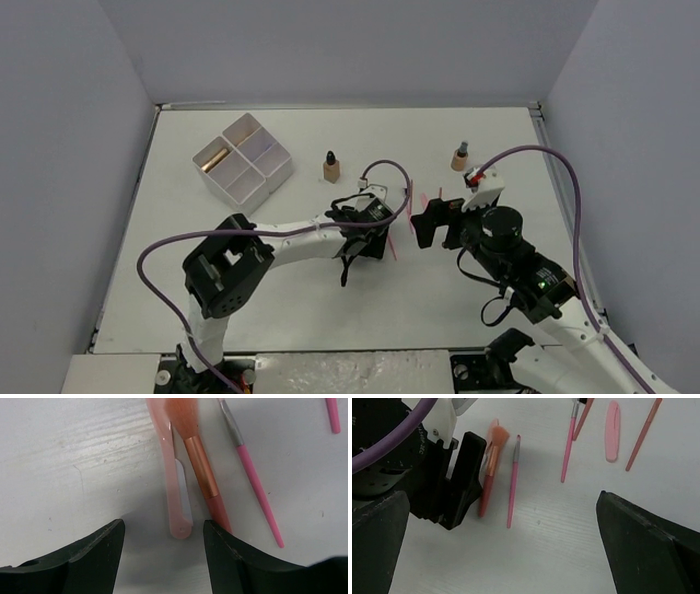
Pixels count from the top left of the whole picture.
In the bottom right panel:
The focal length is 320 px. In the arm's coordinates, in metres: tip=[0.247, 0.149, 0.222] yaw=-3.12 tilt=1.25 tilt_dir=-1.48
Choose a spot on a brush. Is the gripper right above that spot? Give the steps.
Brush: pixel (493, 456)
Where the gripper would land: (547, 547)
Offset right in the picture ≈ -0.062 m
Offset up in the picture ≈ 0.112 m
Picture right, in the arm's axes = (cos(yaw), sin(yaw)) = (cos(-3.12), sin(-3.12)) = (-1.000, -0.022)
Picture up, in the arm's axes = (-sin(yaw), cos(yaw)) = (0.022, -1.000)
Move = offset right × picture right + offset up × picture up = -0.062 × (-1.000, -0.022) + 0.112 × (0.022, -1.000) = (0.064, -0.111) m
New position = tip + move = (0.247, 0.149) + (0.064, -0.111) = (0.311, 0.038) m
Distance to move = √(0.064² + (-0.111)²) = 0.128 m
Lined up (within 0.02 m)? 0.128 ≥ 0.02, so no
